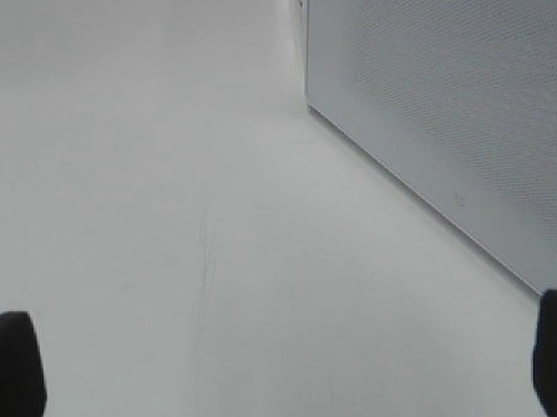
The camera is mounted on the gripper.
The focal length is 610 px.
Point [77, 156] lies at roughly 544 mm from the camera.
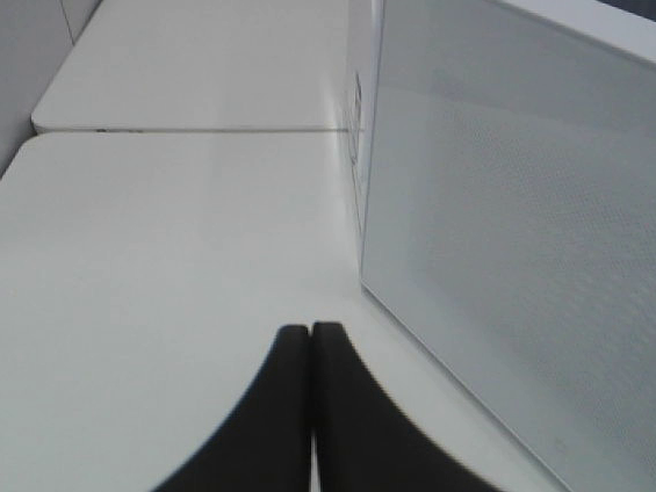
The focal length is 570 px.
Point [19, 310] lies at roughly 459 mm from the camera.
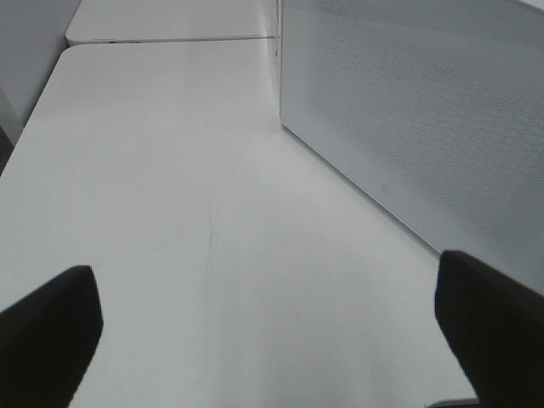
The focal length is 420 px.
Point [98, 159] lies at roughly 541 mm from the camera.
